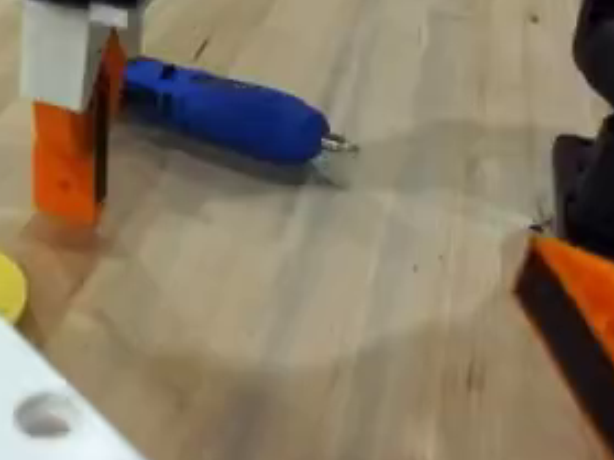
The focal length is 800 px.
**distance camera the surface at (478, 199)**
I'd say 544 mm.

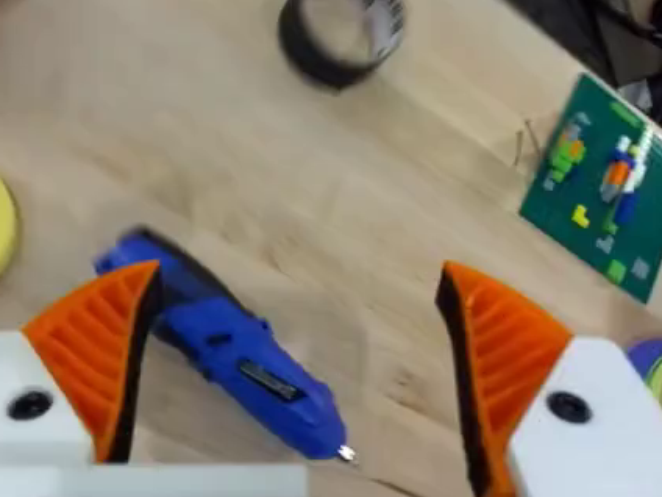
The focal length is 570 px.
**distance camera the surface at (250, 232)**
I'd say 422 mm.

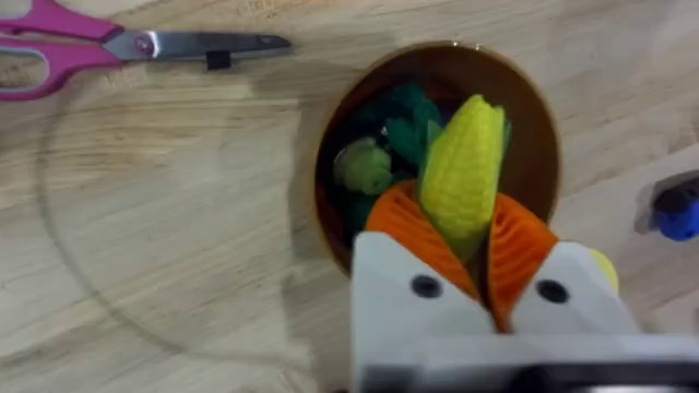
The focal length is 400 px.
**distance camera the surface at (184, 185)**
I'd say 281 mm.

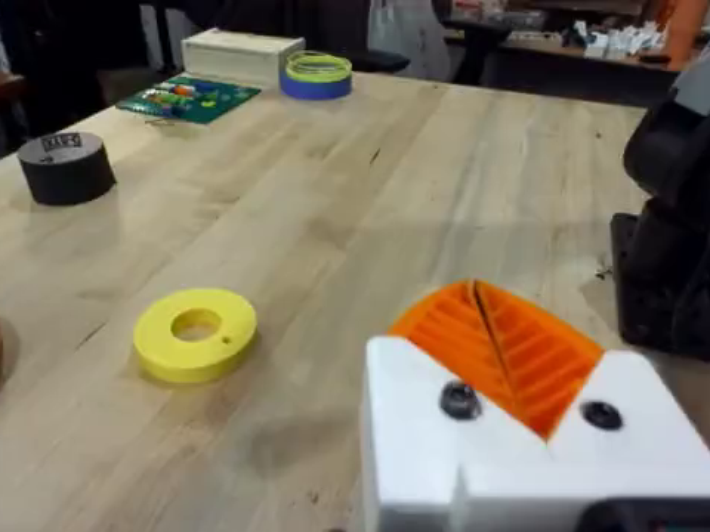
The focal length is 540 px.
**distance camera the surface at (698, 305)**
I'd say 445 mm.

